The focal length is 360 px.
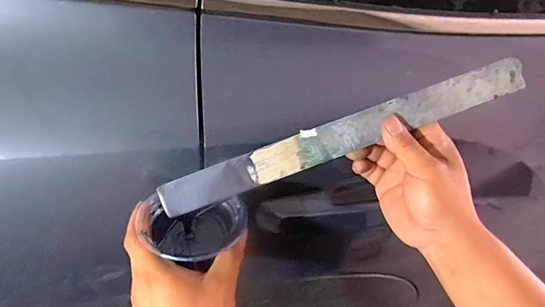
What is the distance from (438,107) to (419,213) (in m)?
0.10

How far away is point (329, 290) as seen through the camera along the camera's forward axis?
542 mm

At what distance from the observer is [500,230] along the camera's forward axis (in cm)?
222.6

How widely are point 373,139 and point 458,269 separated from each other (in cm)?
12.8

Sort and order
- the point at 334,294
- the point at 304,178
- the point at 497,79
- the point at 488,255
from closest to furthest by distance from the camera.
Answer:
the point at 488,255 < the point at 497,79 < the point at 304,178 < the point at 334,294

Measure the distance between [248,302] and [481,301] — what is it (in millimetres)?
319

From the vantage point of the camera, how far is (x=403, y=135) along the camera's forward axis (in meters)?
0.31

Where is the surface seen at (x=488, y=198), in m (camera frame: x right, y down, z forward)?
(1.348, 0.282, 2.269)

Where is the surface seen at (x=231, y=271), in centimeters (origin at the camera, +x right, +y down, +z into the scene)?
(-3.3, 9.5, 29.3)

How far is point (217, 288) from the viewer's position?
27.9 cm

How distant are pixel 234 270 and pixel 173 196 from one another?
80mm

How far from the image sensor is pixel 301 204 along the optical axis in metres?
0.39

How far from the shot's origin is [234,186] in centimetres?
31.4

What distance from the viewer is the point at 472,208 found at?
300 millimetres

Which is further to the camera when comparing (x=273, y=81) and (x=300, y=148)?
(x=273, y=81)

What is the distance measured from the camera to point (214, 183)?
0.31 meters

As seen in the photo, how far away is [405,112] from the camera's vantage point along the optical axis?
32.7 centimetres

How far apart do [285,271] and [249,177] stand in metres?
0.27

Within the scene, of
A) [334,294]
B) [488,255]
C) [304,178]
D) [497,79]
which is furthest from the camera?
[334,294]

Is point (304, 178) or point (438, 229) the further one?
point (304, 178)

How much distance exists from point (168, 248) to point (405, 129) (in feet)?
0.76

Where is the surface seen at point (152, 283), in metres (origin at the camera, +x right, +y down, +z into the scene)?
(-0.089, 0.096, 0.270)

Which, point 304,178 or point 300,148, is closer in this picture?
point 300,148
